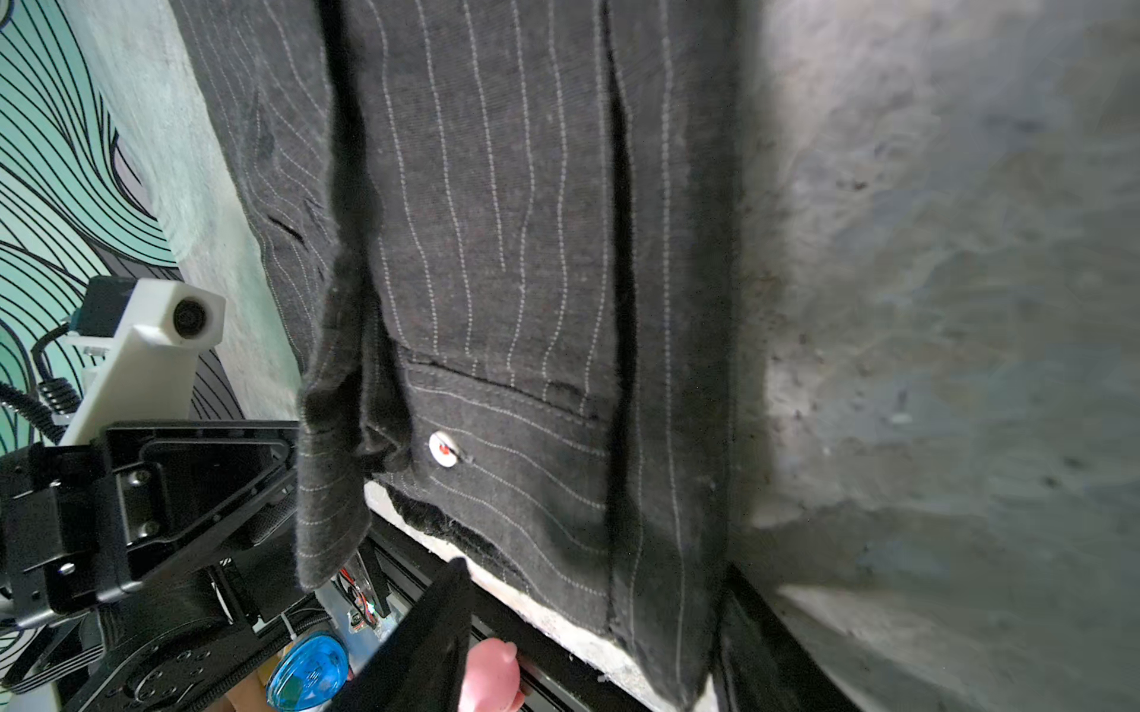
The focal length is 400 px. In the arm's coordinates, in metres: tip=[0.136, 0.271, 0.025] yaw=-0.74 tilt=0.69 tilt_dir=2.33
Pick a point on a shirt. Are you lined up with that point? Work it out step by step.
Shirt: at (493, 184)
Where the gripper would land if it went straight down: (580, 578)
Gap right in the picture ≈ -0.025 m
Gap up in the picture ≈ 0.080 m
Picture right, in the arm's axes = (cos(yaw), sin(yaw)) = (cos(-0.74), sin(-0.74)) = (0.738, -0.674)
Picture up, in the arm's axes = (-sin(yaw), cos(yaw)) = (0.674, 0.738)
Move = gap right · picture right + gap up · picture up = -0.025 · (0.738, -0.674) + 0.080 · (0.674, 0.738) = (0.035, 0.076) m
New position = tip + move = (0.136, 0.271) + (0.035, 0.076) = (0.171, 0.347) m
Length of the move = √(0.035² + 0.076²) = 0.084 m
Lined up (within 0.02 m)? 0.084 ≥ 0.02, so no
